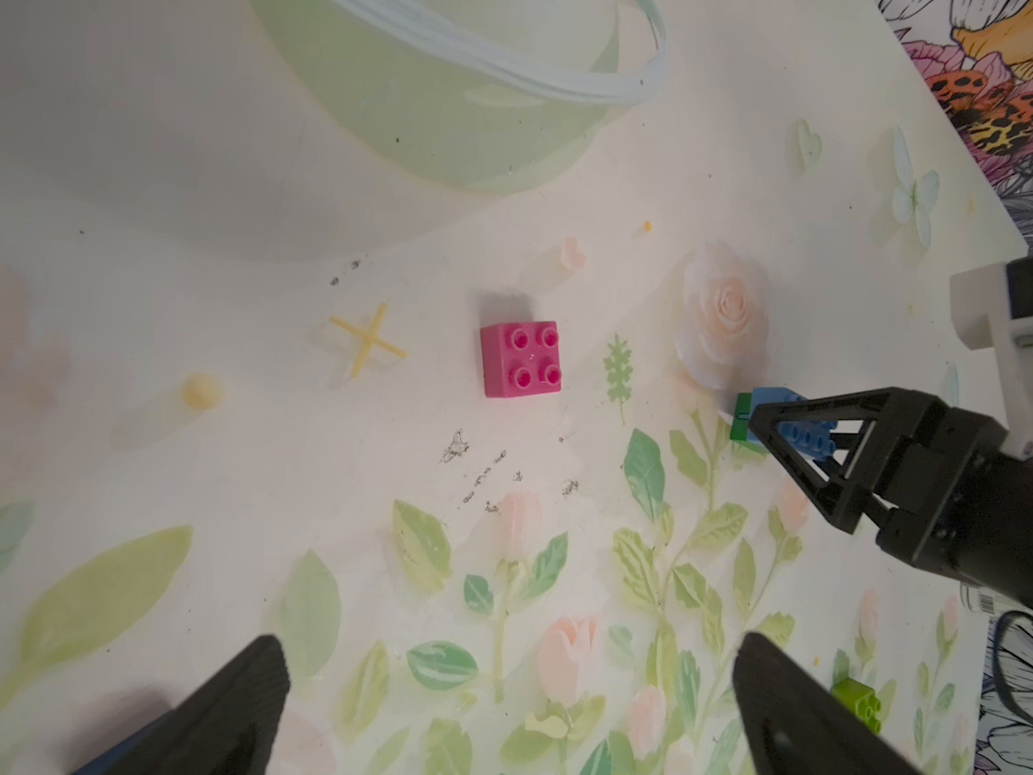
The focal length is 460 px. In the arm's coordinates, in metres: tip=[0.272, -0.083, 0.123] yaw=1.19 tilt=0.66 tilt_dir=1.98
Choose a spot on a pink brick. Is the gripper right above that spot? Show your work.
Pink brick: pixel (520, 360)
Where the gripper would land: (382, 522)
Offset right in the picture ≈ 0.058 m
Offset up in the picture ≈ 0.065 m
Picture right, in the arm's axes = (cos(yaw), sin(yaw)) = (cos(1.19), sin(1.19)) = (0.372, 0.928)
Picture up, in the arm's axes = (-sin(yaw), cos(yaw)) = (-0.928, 0.372)
Move = offset right × picture right + offset up × picture up = 0.058 × (0.372, 0.928) + 0.065 × (-0.928, 0.372) = (-0.039, 0.078) m
Goal = tip + move = (0.272, -0.083) + (-0.039, 0.078) = (0.233, -0.005) m
Length of the move = √((-0.039)² + 0.078²) = 0.087 m
Lined up (within 0.02 m)? 0.087 ≥ 0.02, so no
